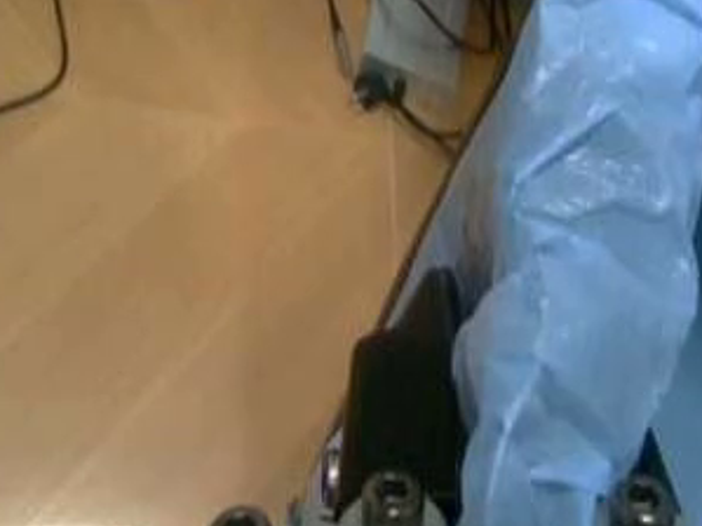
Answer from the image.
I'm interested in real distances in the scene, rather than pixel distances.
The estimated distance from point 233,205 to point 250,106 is 4.5 inches.
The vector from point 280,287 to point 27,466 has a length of 12.4 inches.
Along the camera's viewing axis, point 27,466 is 32.4 inches out.
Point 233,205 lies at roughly 38.3 inches from the camera.
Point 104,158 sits 37.8 inches from the camera.
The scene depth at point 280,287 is 37.3 inches.
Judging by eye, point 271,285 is 37.3 inches from the camera.
